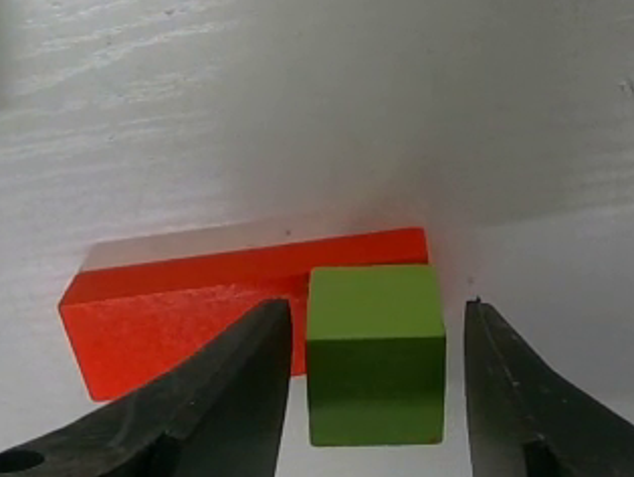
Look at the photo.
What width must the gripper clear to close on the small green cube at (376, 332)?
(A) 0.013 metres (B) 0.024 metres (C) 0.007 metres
(B)
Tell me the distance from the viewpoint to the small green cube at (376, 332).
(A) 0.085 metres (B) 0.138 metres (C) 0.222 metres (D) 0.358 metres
(B)
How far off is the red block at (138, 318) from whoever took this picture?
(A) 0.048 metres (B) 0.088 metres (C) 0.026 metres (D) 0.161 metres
(D)
